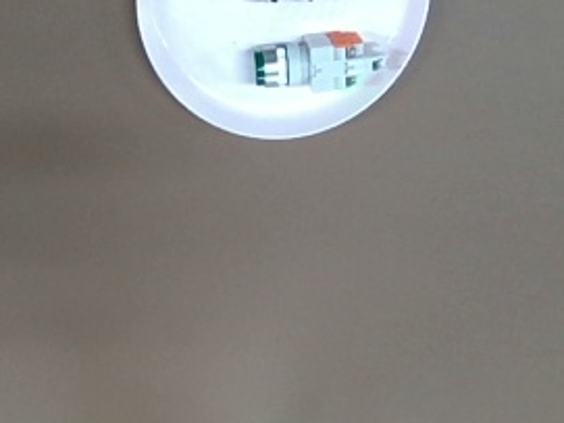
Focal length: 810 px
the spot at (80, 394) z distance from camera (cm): 64
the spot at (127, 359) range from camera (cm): 63
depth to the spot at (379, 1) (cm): 53
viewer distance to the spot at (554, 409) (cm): 70
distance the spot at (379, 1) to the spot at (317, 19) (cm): 4
